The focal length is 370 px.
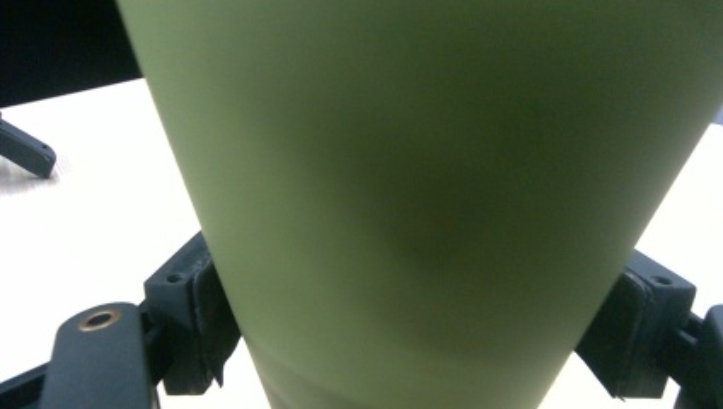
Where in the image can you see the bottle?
[408,196]

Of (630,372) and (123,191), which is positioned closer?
(630,372)

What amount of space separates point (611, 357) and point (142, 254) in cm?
21.5

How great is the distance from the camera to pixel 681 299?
63mm

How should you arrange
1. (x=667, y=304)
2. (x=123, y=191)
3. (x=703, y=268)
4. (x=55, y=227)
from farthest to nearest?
(x=123, y=191)
(x=55, y=227)
(x=703, y=268)
(x=667, y=304)

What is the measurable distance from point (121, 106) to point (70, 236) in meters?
0.20

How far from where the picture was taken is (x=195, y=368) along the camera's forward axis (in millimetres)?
68

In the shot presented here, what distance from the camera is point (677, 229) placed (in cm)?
21.6

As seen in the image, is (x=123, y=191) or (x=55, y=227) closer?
(x=55, y=227)

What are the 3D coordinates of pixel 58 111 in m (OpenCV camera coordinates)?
(-0.299, -0.092, 0.363)

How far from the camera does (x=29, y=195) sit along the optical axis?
0.25 meters

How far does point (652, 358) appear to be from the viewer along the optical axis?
0.221 ft

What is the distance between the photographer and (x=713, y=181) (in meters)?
0.26

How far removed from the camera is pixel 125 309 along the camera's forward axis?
6.3cm

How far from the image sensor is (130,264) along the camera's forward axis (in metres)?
0.20

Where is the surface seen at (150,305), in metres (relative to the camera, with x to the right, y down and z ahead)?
(-0.037, 0.018, 0.065)

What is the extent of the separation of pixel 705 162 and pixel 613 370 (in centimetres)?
29.9

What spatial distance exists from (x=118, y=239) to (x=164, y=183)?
0.191ft
